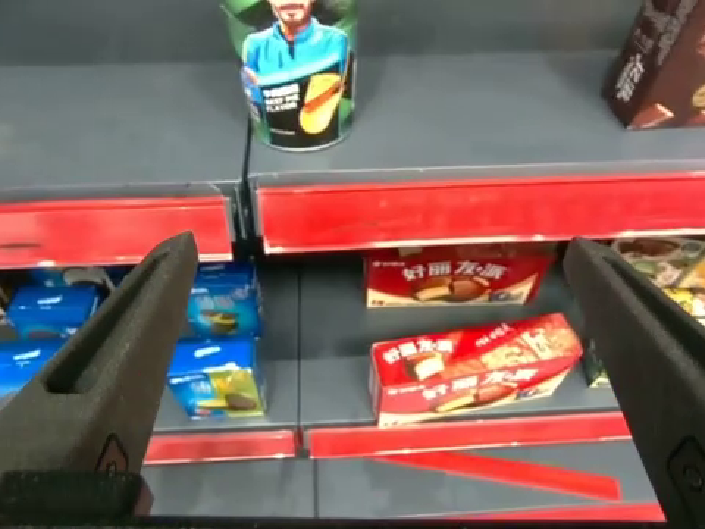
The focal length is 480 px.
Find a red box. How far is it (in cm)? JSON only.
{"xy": [458, 372], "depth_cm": 53.0}
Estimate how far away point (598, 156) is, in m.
0.30
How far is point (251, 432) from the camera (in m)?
0.59
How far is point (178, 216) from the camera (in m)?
0.29
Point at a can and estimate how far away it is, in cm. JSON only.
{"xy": [291, 36], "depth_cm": 25.9}
